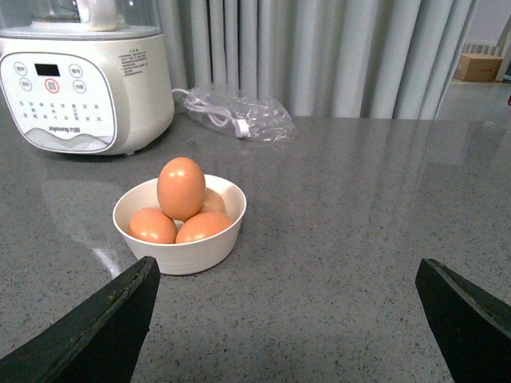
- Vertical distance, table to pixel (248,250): 0.0 cm
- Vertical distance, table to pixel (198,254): 3.1 cm
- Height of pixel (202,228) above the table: 4.2 cm
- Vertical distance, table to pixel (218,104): 4.4 cm
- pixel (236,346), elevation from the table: 0.0 cm
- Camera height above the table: 20.4 cm
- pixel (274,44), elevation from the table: 14.3 cm
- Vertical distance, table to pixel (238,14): 19.4 cm
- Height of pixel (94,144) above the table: 3.8 cm
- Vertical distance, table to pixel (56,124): 6.5 cm
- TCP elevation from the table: 13.4 cm
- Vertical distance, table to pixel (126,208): 4.0 cm
